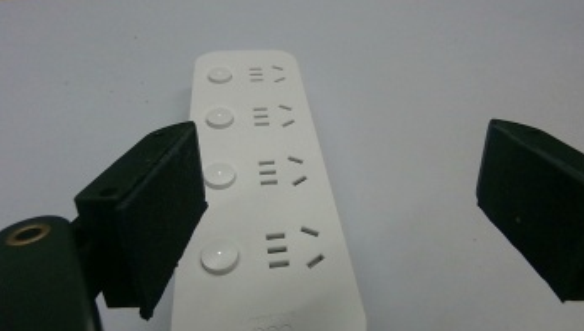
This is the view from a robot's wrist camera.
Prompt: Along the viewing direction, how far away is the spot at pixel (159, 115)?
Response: 25.3 centimetres

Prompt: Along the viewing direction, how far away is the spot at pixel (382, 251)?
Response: 18.4 centimetres

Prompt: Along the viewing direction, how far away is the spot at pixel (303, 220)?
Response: 15.7 centimetres

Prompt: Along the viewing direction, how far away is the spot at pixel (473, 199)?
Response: 20.8 centimetres

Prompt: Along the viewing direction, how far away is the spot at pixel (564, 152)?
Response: 7.7 centimetres

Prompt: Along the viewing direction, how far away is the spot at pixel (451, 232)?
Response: 19.2 centimetres

